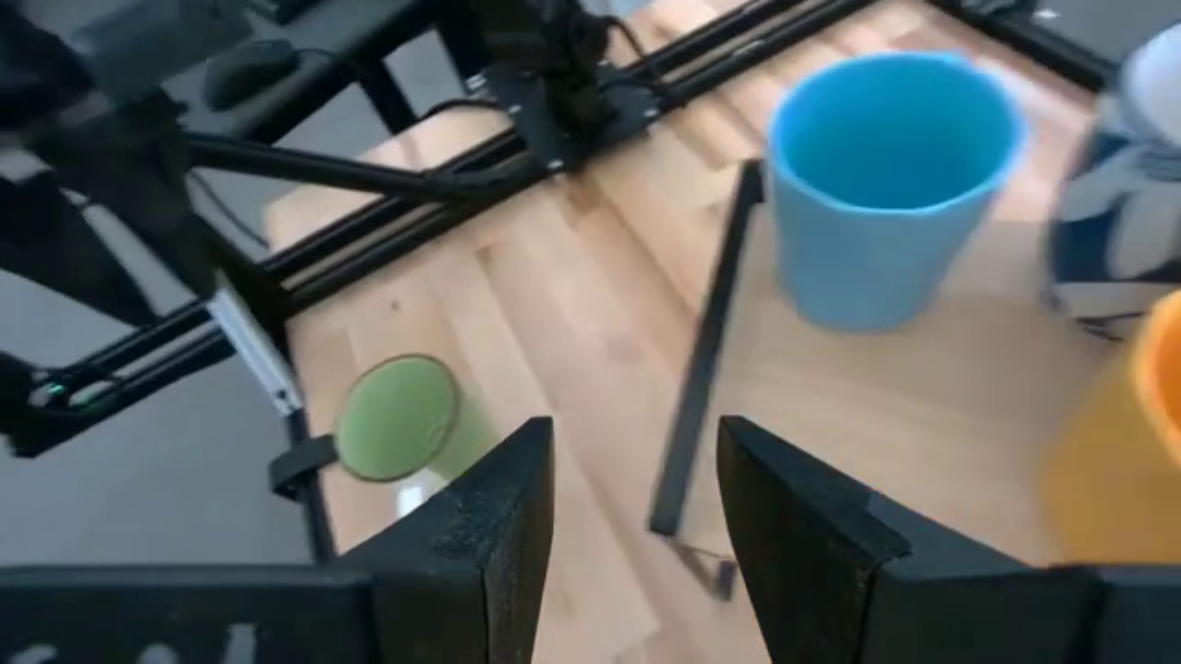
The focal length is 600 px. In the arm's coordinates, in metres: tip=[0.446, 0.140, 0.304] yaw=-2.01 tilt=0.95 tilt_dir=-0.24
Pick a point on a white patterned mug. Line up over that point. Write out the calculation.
White patterned mug: at (1113, 248)
Spot straight below the gripper: (739, 631)
Error right in the image ≈ 0.160 m
Error up in the image ≈ 0.103 m
Image right, in the arm's axes = (cos(yaw), sin(yaw)) = (cos(-2.01), sin(-2.01)) = (-0.425, -0.905)
Image up, in the arm's axes = (-sin(yaw), cos(yaw)) = (0.905, -0.425)
Move = error right × image right + error up × image up = 0.160 × (-0.425, -0.905) + 0.103 × (0.905, -0.425) = (0.025, -0.189) m
Target = tip + move = (0.446, 0.140) + (0.025, -0.189) = (0.471, -0.049) m
Length of the move = √(0.025² + (-0.189)²) = 0.191 m
Lined up before the move (within 0.02 m)? 0.191 ≥ 0.02, so no
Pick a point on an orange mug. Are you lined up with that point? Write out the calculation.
Orange mug: at (1113, 467)
Spot straight below the gripper: (739, 631)
Error right in the image ≈ 0.125 m
Error up in the image ≈ 0.020 m
Image right, in the arm's axes = (cos(yaw), sin(yaw)) = (cos(-2.01), sin(-2.01)) = (-0.425, -0.905)
Image up, in the arm's axes = (-sin(yaw), cos(yaw)) = (0.905, -0.425)
Move = error right × image right + error up × image up = 0.125 × (-0.425, -0.905) + 0.020 × (0.905, -0.425) = (-0.035, -0.122) m
Target = tip + move = (0.446, 0.140) + (-0.035, -0.122) = (0.411, 0.018) m
Length of the move = √((-0.035)² + (-0.122)²) = 0.127 m
Lined up (within 0.02 m)? 0.127 ≥ 0.02, so no
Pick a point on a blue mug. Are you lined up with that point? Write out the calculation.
Blue mug: at (895, 135)
Spot straight below the gripper: (739, 631)
Error right in the image ≈ 0.104 m
Error up in the image ≈ 0.175 m
Image right, in the arm's axes = (cos(yaw), sin(yaw)) = (cos(-2.01), sin(-2.01)) = (-0.425, -0.905)
Image up, in the arm's axes = (-sin(yaw), cos(yaw)) = (0.905, -0.425)
Move = error right × image right + error up × image up = 0.104 × (-0.425, -0.905) + 0.175 × (0.905, -0.425) = (0.114, -0.168) m
Target = tip + move = (0.446, 0.140) + (0.114, -0.168) = (0.560, -0.028) m
Length of the move = √(0.114² + (-0.168)²) = 0.203 m
Lined up (within 0.02 m)? 0.203 ≥ 0.02, so no
